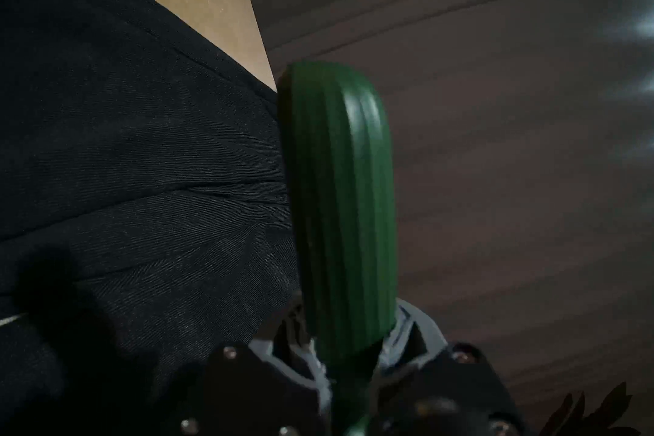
1. Estimate the physical length of the dark green handle from the picture.
8.3 centimetres
2. What's the z-distance of the fabric at (131, 223) from the camera?
15.0 centimetres
3. Measured side to side, is the dark green handle larger than 6 centimetres? (yes/no)
No
4. Tell me how far into the scene the dark green handle sits, measured from the camera.
7.1 centimetres
